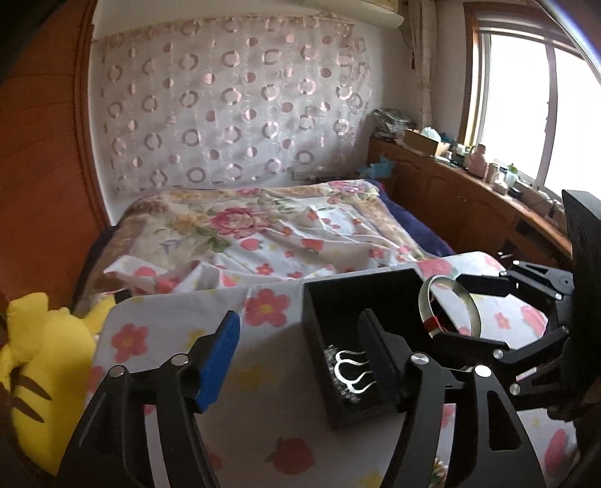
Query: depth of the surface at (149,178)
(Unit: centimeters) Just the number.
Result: 151.4
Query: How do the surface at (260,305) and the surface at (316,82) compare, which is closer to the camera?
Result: surface at (260,305)
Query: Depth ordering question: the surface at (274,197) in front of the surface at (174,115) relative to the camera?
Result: Yes.
